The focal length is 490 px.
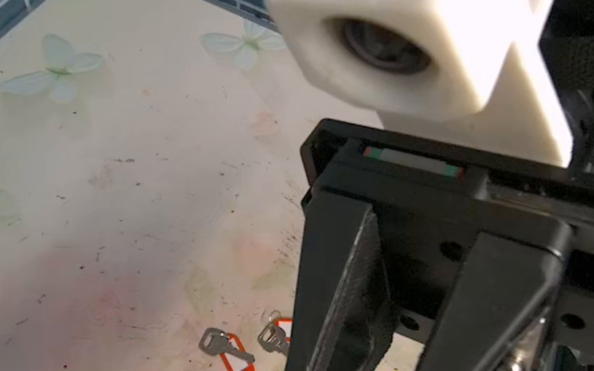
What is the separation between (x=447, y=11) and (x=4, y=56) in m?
0.686

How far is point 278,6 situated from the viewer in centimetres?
7.8

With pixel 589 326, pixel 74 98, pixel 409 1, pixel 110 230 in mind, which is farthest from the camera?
pixel 74 98

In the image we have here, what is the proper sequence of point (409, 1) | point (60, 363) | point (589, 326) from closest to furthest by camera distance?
point (409, 1) → point (589, 326) → point (60, 363)

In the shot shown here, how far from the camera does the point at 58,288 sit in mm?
462

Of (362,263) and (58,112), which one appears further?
(58,112)

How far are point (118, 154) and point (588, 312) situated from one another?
1.728 ft

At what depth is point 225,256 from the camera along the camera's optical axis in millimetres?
502

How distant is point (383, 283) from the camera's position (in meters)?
0.146

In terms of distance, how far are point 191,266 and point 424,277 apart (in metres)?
0.384

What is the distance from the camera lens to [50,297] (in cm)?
45.6

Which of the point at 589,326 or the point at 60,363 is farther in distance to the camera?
the point at 60,363

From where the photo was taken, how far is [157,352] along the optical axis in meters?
0.435

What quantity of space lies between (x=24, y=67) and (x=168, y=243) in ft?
0.958

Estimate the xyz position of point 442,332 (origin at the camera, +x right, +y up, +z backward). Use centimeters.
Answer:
(3.5, -3.3, -11.3)

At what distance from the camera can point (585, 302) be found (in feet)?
0.385

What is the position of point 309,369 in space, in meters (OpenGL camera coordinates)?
(0.003, -0.043, -0.116)

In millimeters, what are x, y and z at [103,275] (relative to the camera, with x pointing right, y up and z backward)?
(-188, -85, -475)

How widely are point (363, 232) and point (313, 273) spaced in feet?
0.056

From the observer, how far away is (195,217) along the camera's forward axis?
0.527m

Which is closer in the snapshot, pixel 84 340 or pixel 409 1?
pixel 409 1

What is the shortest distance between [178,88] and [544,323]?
1.885 ft

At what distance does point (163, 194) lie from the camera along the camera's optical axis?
54.0 cm
